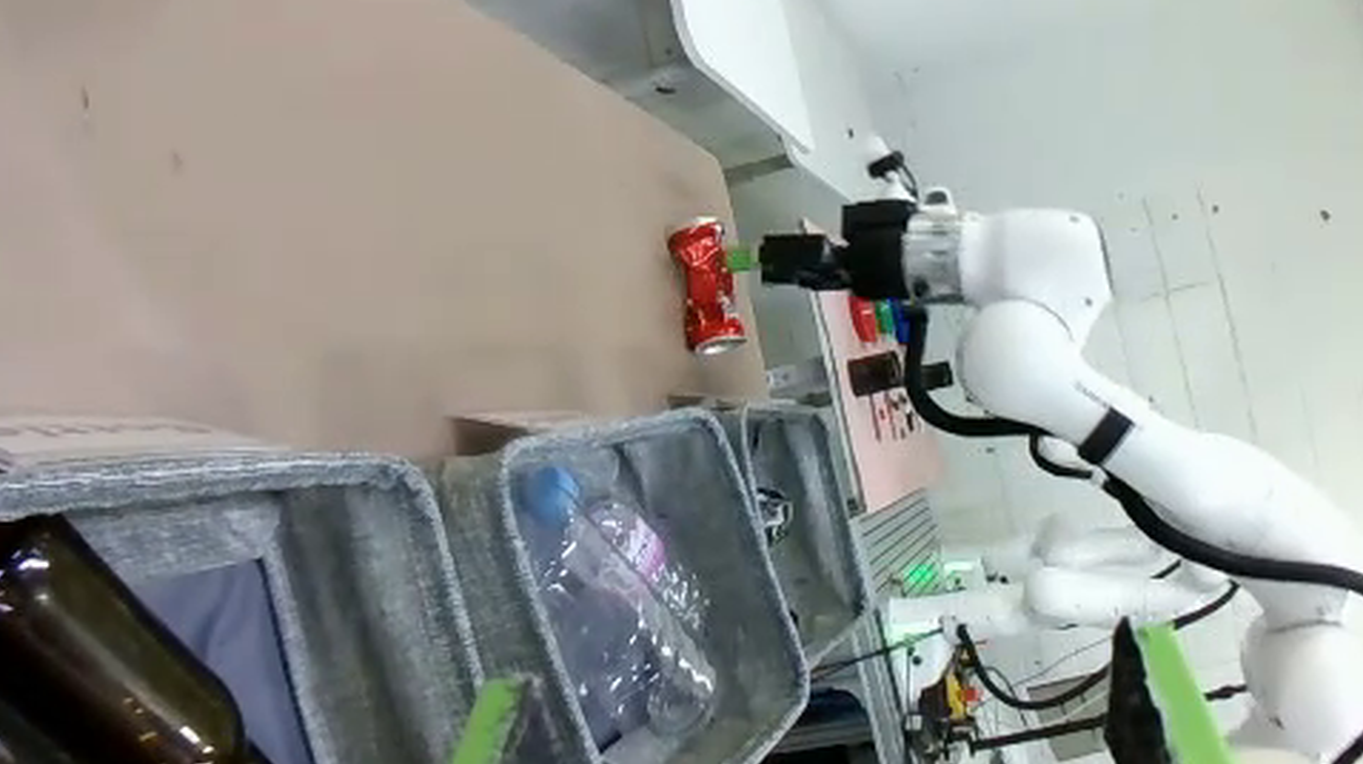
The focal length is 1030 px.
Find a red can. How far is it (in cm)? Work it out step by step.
Pixel: (711, 315)
Endpoints: (690, 223), (718, 351)
Span in the image = sqrt((718 - 690)^2 + (351 - 223)^2) = 131 px
Physical span: about 12.6 cm
Distance from the camera = focal length * physical span / span in the image = 1030 * 12.6 / 131 = 99.1 cm
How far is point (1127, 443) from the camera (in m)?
0.824
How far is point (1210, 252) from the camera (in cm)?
349.4
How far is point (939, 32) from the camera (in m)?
3.322
